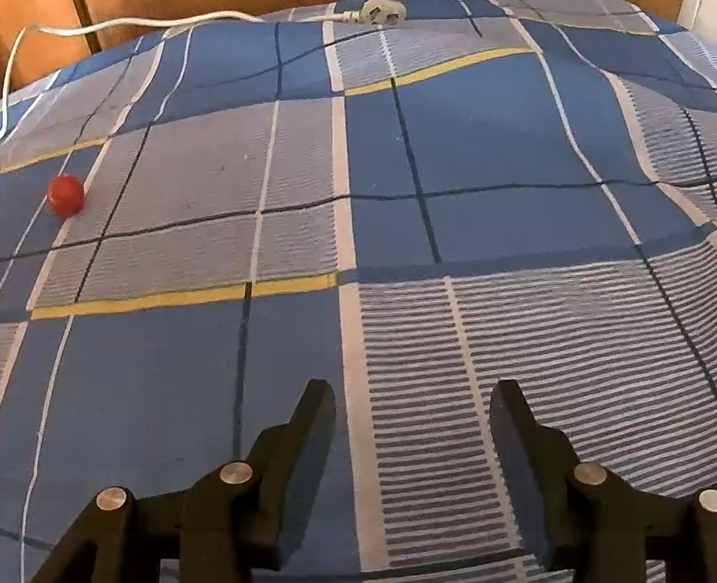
Let me check the distance from point <660, 375> to the checked bedspread located at <492, 220>.
Straight line: 97 millimeters.

Estimate the camera's range to point <322, 323>.
About 157 millimeters from the camera.

Which one is more in the foreground, point <548, 76> or the checked bedspread located at <492, 220>?
Closer: the checked bedspread located at <492, 220>

Determine whether point <319, 111> is positioned at a distance of less than 200 millimeters from the camera. True or false?
false

What is the direct line distance between point <319, 111> and point <322, 323>?
It comes to 152 millimeters.

